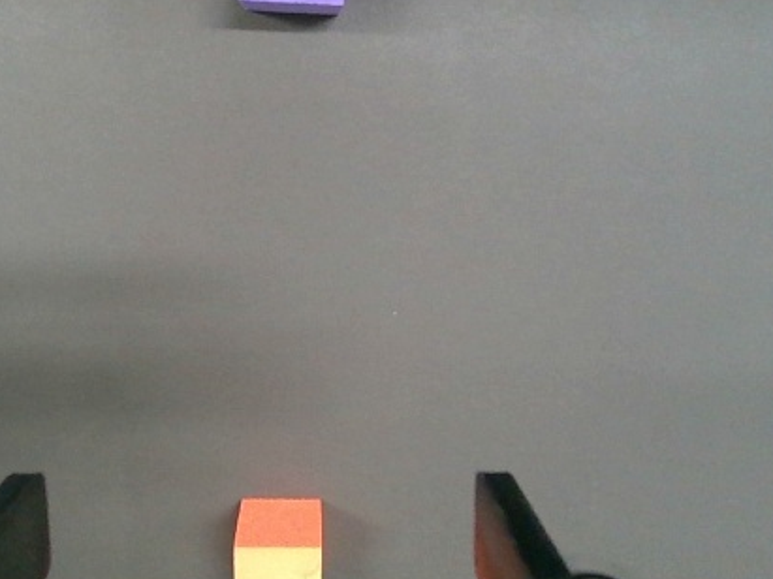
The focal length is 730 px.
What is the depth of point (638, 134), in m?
0.484
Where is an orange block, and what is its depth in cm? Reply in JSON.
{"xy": [279, 531], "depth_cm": 50.8}
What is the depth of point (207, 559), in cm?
55.5
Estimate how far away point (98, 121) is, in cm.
49.0
